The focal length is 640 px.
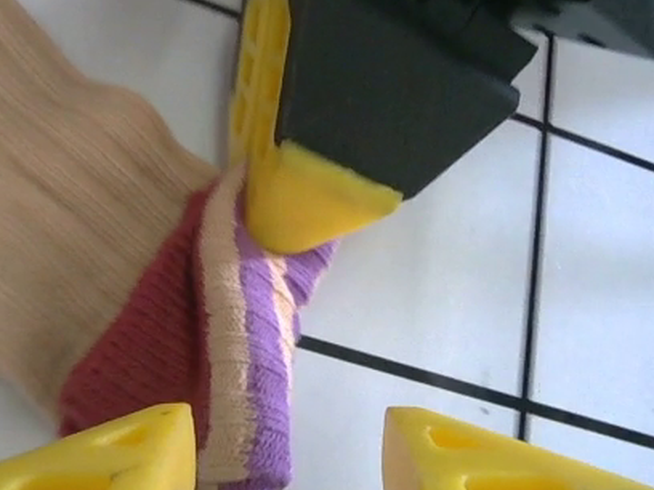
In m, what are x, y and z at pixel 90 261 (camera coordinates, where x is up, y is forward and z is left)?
(-0.005, 0.169, 0.065)

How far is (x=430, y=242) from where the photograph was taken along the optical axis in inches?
8.09

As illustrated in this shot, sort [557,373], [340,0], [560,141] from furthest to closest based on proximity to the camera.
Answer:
[560,141] → [557,373] → [340,0]

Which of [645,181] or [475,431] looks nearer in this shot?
[475,431]

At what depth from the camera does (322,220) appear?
0.149 meters

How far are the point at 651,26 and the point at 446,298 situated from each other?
102mm

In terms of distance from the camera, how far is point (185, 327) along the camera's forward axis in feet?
0.488

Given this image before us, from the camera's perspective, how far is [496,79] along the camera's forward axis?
141 millimetres

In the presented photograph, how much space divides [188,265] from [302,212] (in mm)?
31

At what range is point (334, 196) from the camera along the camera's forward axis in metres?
0.141

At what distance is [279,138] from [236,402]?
5.4cm

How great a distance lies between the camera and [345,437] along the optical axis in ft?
0.587

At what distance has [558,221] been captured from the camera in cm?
22.4

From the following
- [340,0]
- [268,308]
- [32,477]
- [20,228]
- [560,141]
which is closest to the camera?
[32,477]

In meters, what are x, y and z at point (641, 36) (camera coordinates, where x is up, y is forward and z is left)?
(0.039, 0.121, -0.059)

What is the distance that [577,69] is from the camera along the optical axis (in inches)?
9.79

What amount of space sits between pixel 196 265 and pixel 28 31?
9.8 centimetres

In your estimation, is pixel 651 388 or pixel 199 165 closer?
pixel 199 165

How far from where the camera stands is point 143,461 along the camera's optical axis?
7.3 centimetres

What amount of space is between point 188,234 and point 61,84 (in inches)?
2.64

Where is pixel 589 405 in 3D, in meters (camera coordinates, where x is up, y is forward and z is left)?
(-0.050, 0.206, -0.081)

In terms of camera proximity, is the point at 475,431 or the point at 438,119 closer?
the point at 475,431

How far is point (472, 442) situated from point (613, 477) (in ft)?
0.051
